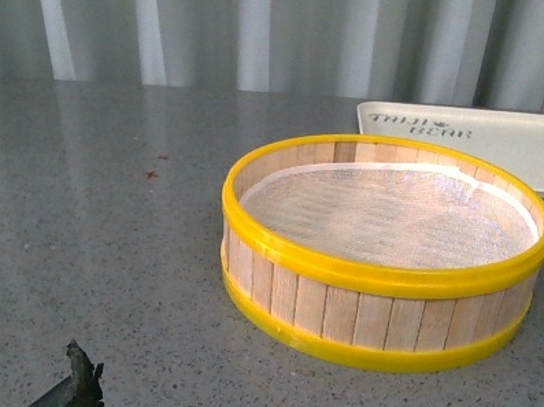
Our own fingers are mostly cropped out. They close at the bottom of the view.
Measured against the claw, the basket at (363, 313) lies right.
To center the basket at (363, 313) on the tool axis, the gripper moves 4.0 centimetres right and 9.6 centimetres down.
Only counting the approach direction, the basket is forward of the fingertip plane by 16.7 centimetres.
